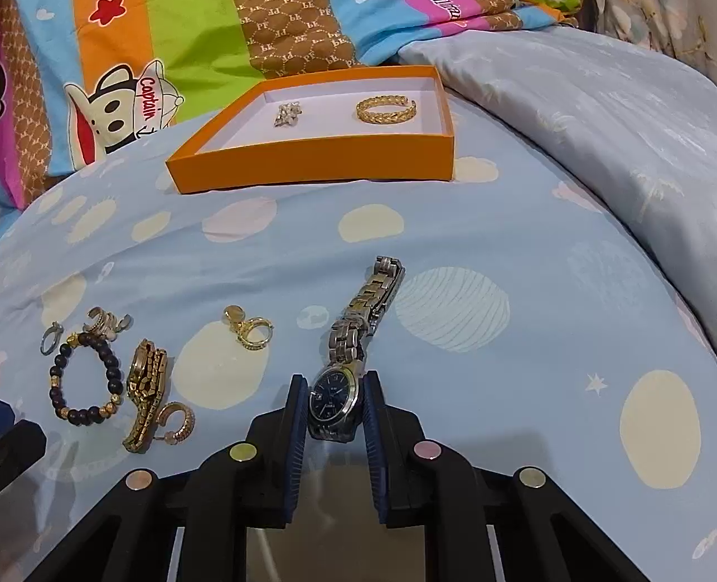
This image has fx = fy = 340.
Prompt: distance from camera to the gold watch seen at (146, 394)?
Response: approx. 12.5 cm

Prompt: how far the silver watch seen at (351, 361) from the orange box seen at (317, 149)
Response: approx. 14.1 cm

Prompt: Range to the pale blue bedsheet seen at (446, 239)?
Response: approx. 17.5 cm

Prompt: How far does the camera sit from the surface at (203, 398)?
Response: approx. 13.0 cm

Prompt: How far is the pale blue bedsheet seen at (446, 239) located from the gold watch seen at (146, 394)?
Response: approx. 16.2 cm

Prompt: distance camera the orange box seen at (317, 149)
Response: approx. 20.4 cm

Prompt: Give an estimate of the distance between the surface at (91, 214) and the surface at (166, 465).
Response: approx. 28.1 cm

